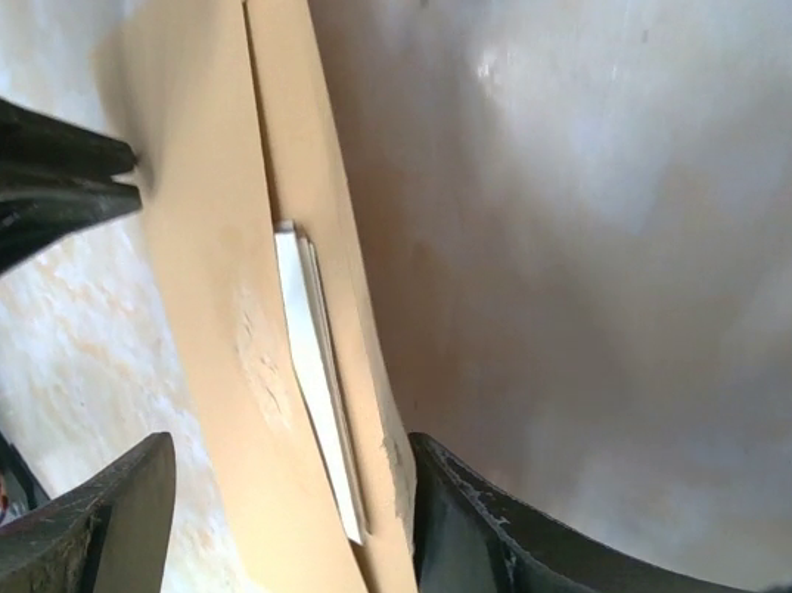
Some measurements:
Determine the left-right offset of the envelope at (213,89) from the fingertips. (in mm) 22 millimetres left to line up with the envelope at (213,89).
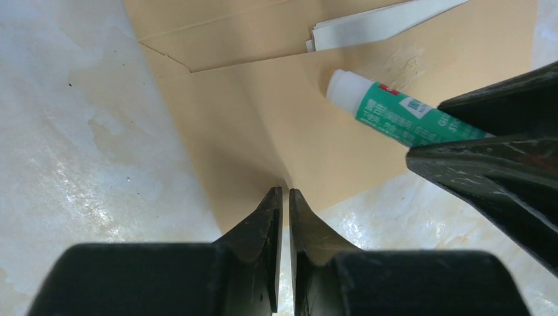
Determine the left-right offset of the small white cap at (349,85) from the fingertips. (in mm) 29 millimetres right to line up with the small white cap at (349,85).
